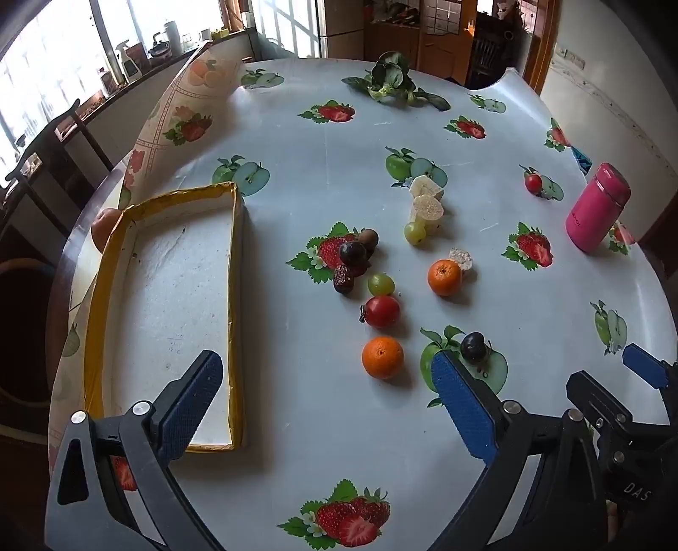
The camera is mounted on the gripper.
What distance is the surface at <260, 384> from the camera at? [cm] About 21.9 cm.
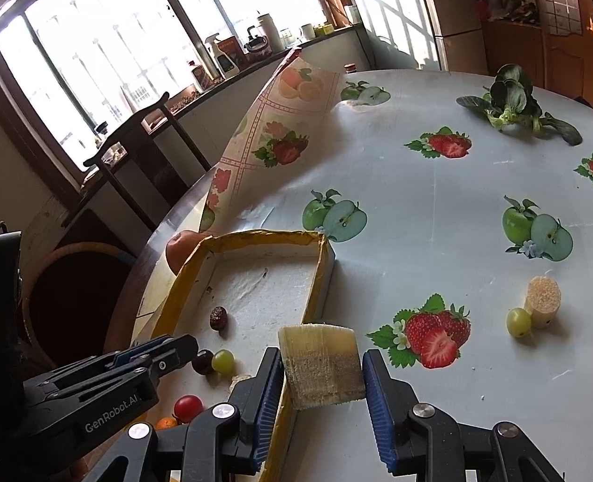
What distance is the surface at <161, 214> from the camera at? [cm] About 122.5 cm.
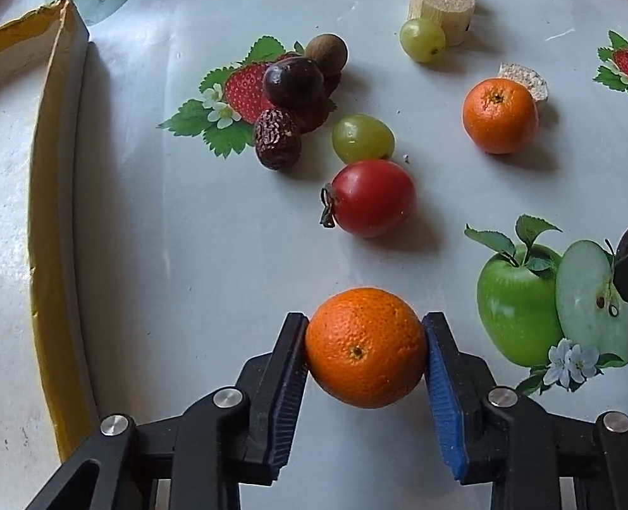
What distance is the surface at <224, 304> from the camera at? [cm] About 15.2 cm.
